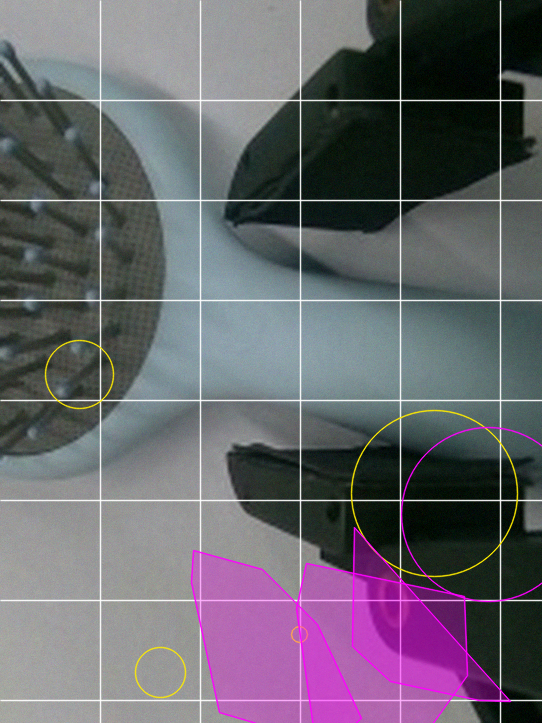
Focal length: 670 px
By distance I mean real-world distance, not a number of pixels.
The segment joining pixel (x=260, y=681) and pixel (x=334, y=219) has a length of 8 cm.
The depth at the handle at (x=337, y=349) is 9 cm.
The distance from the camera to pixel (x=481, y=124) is 7 cm.
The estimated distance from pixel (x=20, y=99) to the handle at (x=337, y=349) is 5 cm.
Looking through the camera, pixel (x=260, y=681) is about 12 cm away.
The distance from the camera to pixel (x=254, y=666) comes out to 12 cm.
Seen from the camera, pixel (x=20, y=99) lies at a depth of 9 cm.
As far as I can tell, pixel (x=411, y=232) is 11 cm from the camera.
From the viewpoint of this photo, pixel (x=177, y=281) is 9 cm away.
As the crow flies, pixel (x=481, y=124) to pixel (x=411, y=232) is 4 cm.
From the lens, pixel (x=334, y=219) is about 9 cm away.
